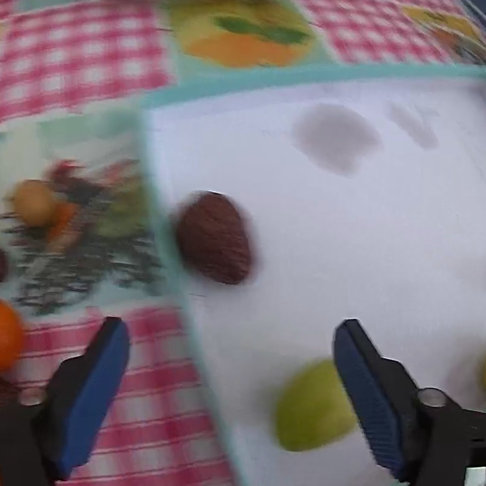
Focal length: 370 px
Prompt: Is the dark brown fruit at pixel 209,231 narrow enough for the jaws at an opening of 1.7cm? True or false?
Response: false

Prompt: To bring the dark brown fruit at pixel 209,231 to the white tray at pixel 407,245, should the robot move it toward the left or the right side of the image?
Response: right

